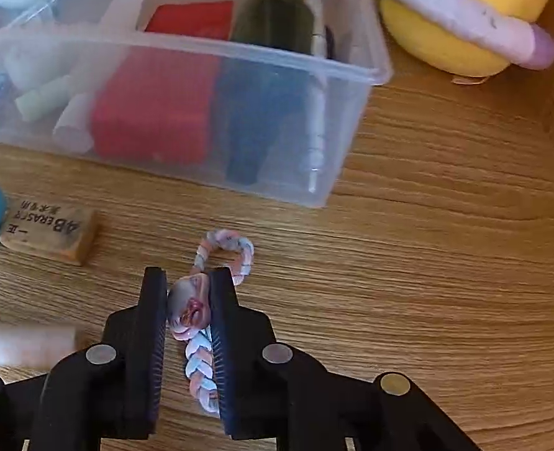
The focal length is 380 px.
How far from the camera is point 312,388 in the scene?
0.233 ft

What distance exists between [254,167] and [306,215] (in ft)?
0.108

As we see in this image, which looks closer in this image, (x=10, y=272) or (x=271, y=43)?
(x=10, y=272)

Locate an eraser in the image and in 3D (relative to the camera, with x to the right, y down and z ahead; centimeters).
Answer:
[50, 232], at (-8.9, 0.5, 13.4)

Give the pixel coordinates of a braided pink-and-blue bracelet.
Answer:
(227, 252)

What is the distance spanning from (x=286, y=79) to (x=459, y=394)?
5.27 inches

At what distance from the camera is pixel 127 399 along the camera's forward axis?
6.4 centimetres

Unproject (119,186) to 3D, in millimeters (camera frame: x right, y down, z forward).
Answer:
(-72, -17, 166)

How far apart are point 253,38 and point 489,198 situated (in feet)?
0.499

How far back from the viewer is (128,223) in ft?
0.512

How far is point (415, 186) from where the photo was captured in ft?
0.622

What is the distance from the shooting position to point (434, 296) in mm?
155

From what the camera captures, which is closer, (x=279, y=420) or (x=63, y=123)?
(x=279, y=420)

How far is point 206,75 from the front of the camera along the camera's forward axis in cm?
11.9

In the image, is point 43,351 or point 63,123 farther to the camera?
point 63,123

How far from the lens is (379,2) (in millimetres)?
239

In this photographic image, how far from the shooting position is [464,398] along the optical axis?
5.10 inches

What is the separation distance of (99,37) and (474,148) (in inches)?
8.43

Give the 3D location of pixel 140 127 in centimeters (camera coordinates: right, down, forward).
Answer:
(-5.5, -4.0, 14.6)
